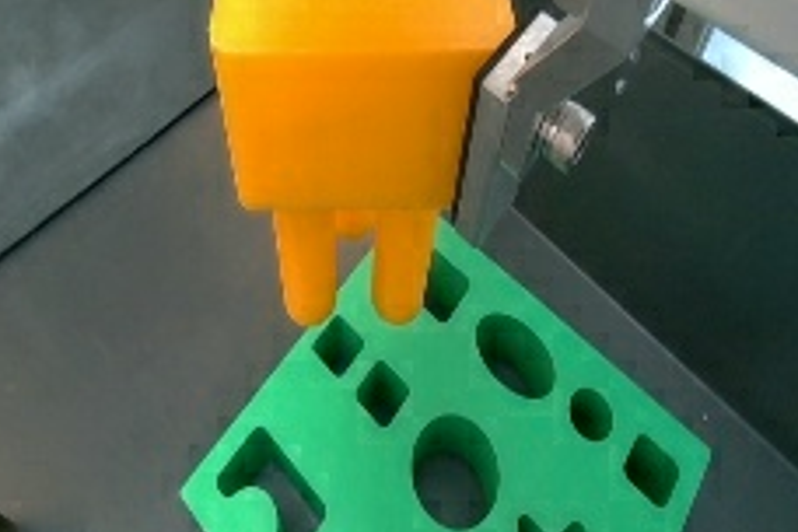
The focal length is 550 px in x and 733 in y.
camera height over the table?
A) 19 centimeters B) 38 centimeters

B) 38 centimeters

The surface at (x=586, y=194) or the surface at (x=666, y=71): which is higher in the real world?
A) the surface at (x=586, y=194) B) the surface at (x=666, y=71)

B) the surface at (x=666, y=71)

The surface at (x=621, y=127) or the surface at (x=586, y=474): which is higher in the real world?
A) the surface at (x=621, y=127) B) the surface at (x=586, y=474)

A) the surface at (x=621, y=127)

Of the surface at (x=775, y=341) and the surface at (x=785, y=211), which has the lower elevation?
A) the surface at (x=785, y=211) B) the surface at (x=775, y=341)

B) the surface at (x=775, y=341)

